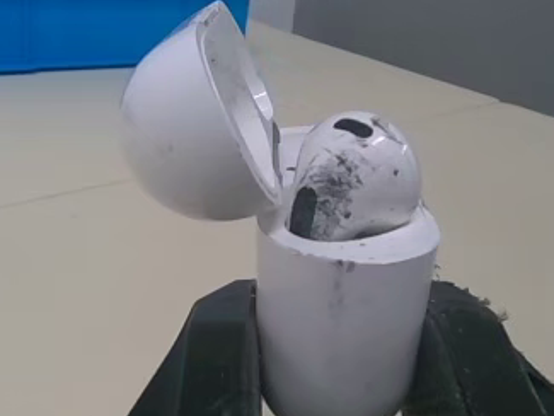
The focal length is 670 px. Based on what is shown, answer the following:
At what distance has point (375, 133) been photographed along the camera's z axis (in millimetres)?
73

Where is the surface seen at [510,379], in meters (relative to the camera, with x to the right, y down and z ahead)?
(0.023, 0.017, 0.066)

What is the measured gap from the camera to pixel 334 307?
0.226ft

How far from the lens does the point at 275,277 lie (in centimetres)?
7.3

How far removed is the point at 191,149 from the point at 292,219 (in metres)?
0.013

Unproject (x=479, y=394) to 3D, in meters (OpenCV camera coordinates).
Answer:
(0.020, 0.018, 0.064)

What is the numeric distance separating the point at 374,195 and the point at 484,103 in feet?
2.205

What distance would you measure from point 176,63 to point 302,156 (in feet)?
0.055

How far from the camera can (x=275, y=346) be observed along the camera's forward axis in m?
0.075

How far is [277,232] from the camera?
73 mm

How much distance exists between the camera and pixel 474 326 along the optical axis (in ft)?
0.240

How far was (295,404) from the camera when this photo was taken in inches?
2.97

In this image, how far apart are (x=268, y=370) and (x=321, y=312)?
12 millimetres

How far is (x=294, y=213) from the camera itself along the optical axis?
0.073m

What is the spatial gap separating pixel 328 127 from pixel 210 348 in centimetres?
2.7

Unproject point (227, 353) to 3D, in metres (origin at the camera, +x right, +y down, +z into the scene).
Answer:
(-0.005, 0.015, 0.070)

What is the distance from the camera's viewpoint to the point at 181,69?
2.72 inches
